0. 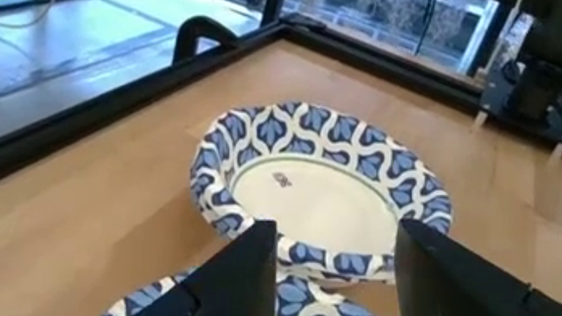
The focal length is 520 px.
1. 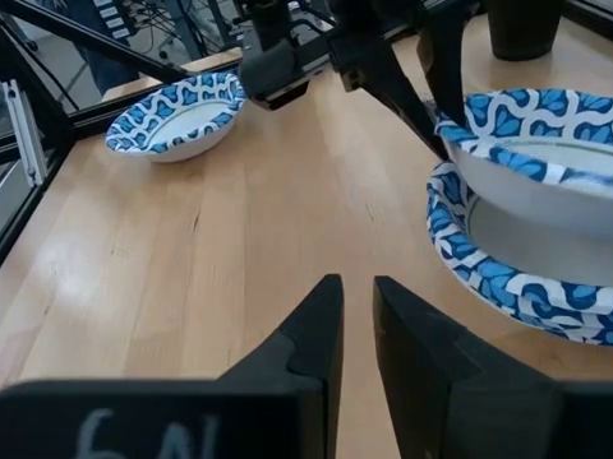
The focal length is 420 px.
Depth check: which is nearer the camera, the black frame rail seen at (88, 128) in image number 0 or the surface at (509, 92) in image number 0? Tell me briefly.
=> The black frame rail seen at (88, 128) in image number 0 is nearer.
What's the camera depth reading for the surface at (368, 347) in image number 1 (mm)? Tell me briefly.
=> The surface at (368, 347) in image number 1 sits about 261 mm away.
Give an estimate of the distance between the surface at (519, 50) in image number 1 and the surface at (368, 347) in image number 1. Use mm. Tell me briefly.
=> Around 393 mm, point to point.
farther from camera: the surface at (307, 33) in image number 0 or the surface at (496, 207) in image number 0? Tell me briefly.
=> The surface at (307, 33) in image number 0 is farther.
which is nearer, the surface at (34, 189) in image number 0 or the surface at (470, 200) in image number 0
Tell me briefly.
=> The closer one is the surface at (34, 189) in image number 0.
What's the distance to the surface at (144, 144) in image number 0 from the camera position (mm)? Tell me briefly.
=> Its depth is about 466 mm.
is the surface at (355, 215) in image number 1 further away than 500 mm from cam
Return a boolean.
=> false
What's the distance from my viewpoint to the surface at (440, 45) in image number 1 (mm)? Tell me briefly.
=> About 219 mm.
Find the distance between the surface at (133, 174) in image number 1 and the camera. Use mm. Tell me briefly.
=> Roughly 519 mm.
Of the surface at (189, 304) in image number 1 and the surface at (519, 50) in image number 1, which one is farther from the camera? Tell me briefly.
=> The surface at (519, 50) in image number 1, it's more distant.
